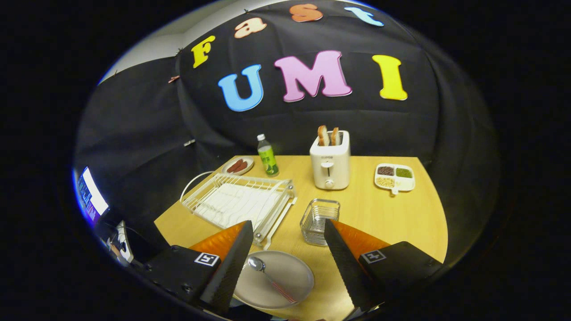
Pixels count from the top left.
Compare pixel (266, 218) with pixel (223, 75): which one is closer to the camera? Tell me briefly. Pixel (266, 218) is the nearer one.
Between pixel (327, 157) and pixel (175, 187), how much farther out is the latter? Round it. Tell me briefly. Roughly 0.44 m farther from the camera.
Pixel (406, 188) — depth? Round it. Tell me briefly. The depth is 0.36 m.
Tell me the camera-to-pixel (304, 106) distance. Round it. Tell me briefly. I'd say 0.67 m.
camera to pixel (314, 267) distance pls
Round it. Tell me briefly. Roughly 0.24 m.
